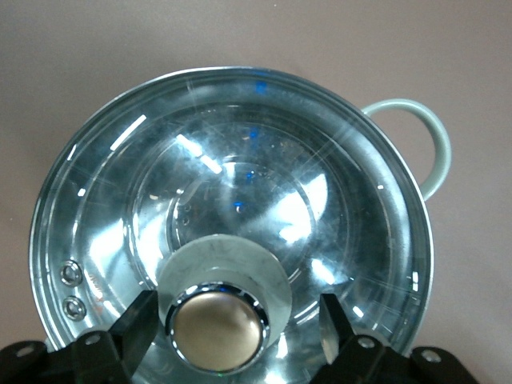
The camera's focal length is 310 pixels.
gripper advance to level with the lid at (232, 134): 7 centimeters
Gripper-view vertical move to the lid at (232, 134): up
